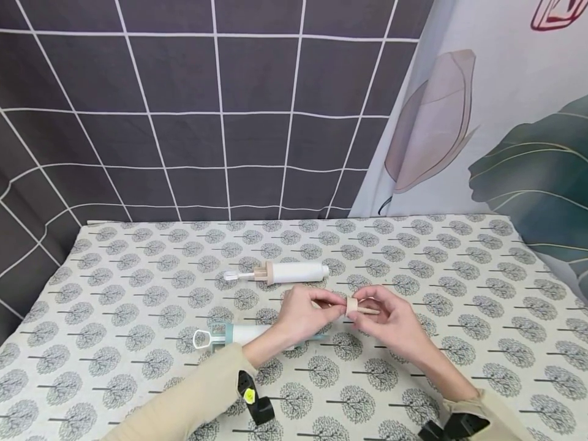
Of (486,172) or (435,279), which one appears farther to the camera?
(486,172)

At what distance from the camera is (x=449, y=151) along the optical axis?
60.5 cm

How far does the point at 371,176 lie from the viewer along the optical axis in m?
0.65

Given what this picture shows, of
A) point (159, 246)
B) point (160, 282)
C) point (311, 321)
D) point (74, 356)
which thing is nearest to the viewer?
point (311, 321)

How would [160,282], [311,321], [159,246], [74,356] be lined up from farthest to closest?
[159,246], [160,282], [74,356], [311,321]

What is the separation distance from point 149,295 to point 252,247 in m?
0.24

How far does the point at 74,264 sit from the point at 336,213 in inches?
23.88

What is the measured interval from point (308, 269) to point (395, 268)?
18.9 cm

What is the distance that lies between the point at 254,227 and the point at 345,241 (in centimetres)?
21.5

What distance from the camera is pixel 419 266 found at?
2.077ft

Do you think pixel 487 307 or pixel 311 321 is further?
pixel 487 307

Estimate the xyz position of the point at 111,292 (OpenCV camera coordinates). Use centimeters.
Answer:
(-35.8, 15.8, 52.7)

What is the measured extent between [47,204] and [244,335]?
1.672 ft

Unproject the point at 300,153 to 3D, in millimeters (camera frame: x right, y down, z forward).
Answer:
(13, -152, 589)

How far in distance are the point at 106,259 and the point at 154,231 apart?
12.2 cm

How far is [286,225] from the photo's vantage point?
70.4cm

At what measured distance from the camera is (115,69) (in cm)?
41.3

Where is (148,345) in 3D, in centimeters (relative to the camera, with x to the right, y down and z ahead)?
(-24.7, 23.7, 46.3)

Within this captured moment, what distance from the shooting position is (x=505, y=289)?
60.2 cm

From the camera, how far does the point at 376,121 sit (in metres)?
0.55

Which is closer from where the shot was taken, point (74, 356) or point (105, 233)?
point (74, 356)

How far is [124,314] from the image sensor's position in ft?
1.64

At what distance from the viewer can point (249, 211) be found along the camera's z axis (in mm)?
694
